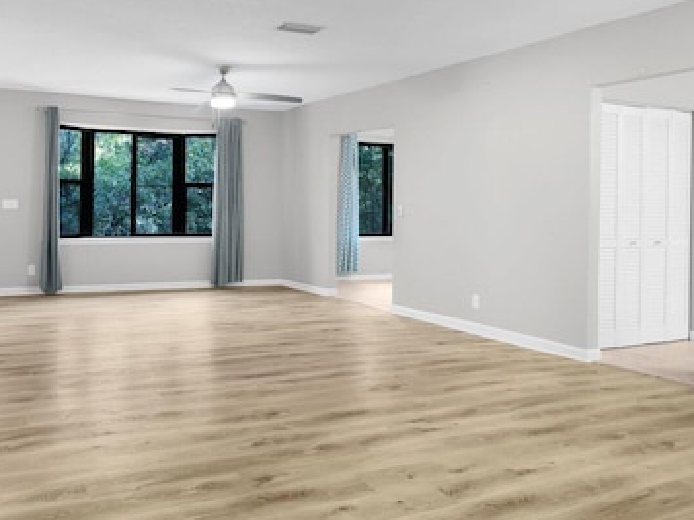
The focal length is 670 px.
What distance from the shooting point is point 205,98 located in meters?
8.39

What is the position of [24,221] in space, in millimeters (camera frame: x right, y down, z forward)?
(-4145, -488, 8106)

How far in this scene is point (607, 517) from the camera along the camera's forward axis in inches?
111

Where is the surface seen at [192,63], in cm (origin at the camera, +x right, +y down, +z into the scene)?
(-156, -198, 647)

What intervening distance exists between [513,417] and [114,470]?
2.24m

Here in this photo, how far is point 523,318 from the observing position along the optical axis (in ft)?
20.4

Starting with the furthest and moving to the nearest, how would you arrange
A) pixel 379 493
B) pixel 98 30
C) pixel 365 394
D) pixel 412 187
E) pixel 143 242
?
pixel 143 242 → pixel 412 187 → pixel 98 30 → pixel 365 394 → pixel 379 493

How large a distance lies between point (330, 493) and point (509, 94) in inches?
175

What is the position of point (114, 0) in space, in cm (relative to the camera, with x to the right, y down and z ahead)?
(-165, -184, 445)

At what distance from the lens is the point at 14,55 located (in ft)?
19.8

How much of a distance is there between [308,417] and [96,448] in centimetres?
118

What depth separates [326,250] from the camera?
9.15 meters

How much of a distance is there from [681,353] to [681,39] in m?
2.62

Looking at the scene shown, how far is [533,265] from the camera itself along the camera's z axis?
20.0 feet

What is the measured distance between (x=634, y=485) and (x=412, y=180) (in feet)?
15.3

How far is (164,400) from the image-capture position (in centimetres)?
403

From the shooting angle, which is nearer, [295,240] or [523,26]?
[523,26]

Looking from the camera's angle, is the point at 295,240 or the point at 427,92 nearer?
the point at 427,92

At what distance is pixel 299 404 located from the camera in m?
4.08

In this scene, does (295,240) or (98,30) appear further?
(295,240)

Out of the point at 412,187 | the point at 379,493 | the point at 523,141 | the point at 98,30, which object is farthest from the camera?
the point at 412,187

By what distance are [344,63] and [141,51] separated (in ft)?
6.56

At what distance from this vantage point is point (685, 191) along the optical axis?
6585 millimetres
